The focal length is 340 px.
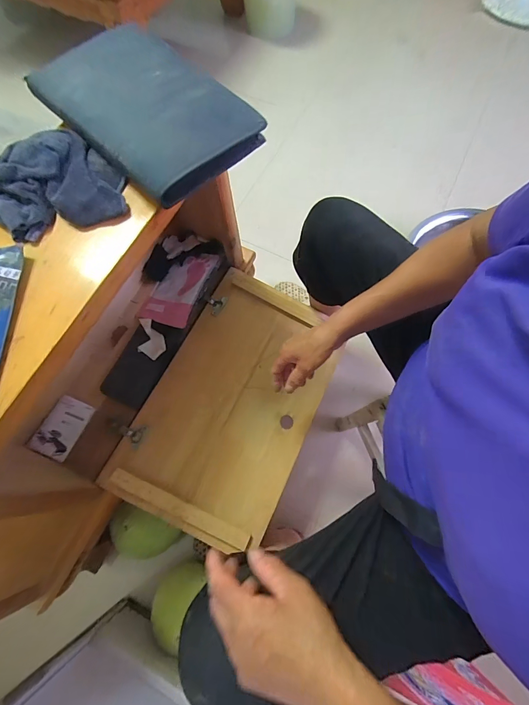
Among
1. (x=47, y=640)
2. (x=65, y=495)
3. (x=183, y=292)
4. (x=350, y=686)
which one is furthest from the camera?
(x=47, y=640)

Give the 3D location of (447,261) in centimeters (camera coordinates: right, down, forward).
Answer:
(21.2, -10.7, 37.7)

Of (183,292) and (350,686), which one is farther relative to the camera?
(183,292)

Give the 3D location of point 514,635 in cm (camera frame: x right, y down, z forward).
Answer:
(14.5, 16.3, 20.2)

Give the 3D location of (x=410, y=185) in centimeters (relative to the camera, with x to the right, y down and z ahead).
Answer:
(75.0, -85.9, 164.8)

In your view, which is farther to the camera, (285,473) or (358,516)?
(285,473)

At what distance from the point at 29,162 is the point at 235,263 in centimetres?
41.9

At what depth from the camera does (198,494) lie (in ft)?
2.012

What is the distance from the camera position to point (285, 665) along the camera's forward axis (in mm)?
261

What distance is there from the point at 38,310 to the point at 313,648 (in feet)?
1.242

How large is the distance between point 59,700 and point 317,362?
563 mm

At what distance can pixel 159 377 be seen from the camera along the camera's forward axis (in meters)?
0.663

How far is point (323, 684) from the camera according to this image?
252mm

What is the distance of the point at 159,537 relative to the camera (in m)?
0.704

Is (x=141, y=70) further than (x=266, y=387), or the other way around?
(x=266, y=387)

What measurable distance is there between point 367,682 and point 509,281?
29.9 cm

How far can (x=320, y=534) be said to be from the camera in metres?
0.448

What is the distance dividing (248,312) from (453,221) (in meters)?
0.643

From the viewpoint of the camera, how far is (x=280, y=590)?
29.5cm

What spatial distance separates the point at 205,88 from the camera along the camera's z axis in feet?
1.305

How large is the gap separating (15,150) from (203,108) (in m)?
0.217

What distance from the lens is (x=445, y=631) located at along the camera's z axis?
1.208 ft

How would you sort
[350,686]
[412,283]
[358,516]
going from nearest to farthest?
[350,686], [412,283], [358,516]
